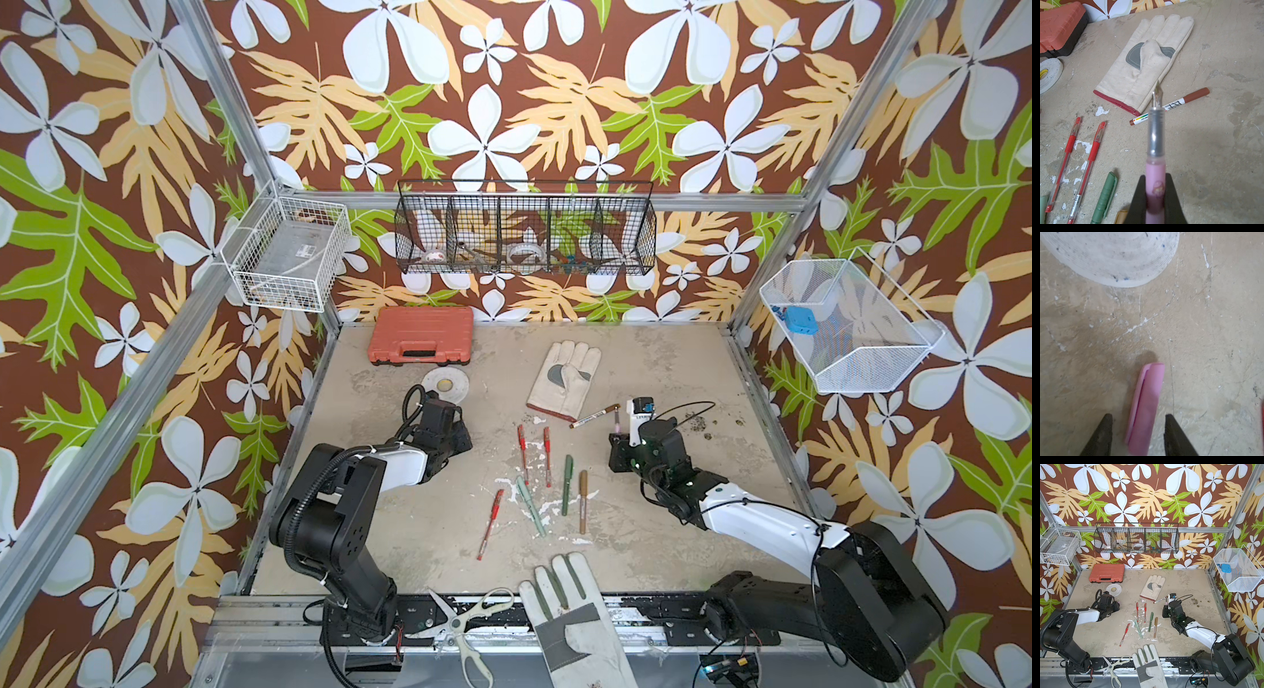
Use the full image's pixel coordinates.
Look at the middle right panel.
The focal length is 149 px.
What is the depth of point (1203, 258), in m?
0.156
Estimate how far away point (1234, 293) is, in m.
0.165
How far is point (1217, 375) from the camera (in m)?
0.137
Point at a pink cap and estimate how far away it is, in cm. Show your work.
Pixel: (1145, 410)
Edge pixels: (1131, 406), (1156, 411)
Apparent span = √((1156 - 1131)² + (411 - 406)²) = 25 px
Physical span ≈ 1.7 cm
Distance = focal length × physical span / apparent span = 149 × 1.7 / 25 = 10.1 cm
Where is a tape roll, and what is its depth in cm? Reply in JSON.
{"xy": [1110, 249], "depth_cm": 10.7}
